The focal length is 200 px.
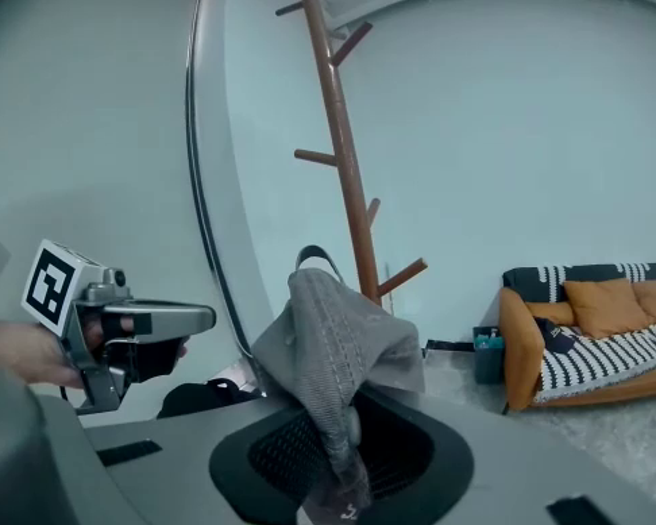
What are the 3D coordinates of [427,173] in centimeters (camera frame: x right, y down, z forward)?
(58.7, -55.4, 110.8)

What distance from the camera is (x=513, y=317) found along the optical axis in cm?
70.3

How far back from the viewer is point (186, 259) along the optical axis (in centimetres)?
66.5

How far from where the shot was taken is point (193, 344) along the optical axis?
2.237 ft

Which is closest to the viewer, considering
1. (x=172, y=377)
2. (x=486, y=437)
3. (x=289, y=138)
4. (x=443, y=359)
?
(x=486, y=437)

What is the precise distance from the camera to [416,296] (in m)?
1.318

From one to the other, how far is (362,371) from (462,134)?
1390 millimetres

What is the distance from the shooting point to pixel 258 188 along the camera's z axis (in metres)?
0.644

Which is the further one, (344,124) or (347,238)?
(347,238)

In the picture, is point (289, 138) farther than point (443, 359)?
No

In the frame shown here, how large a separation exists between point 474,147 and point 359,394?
1.376 meters

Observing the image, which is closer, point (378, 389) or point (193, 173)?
point (378, 389)

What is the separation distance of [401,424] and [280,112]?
0.967 meters

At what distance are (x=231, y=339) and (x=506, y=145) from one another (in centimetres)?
172.5

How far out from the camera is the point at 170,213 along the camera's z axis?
62.0 cm

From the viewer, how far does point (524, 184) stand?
31.75 inches

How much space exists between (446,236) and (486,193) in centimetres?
35.3

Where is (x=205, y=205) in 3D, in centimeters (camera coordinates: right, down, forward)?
(-44.8, -21.1, 69.8)

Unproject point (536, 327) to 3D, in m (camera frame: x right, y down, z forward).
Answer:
(0.835, 0.247, 0.549)

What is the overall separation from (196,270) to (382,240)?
109.9cm

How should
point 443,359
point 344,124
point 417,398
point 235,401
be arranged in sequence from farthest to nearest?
point 443,359 > point 235,401 > point 344,124 > point 417,398

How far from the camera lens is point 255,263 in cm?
62.7

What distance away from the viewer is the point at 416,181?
1155mm
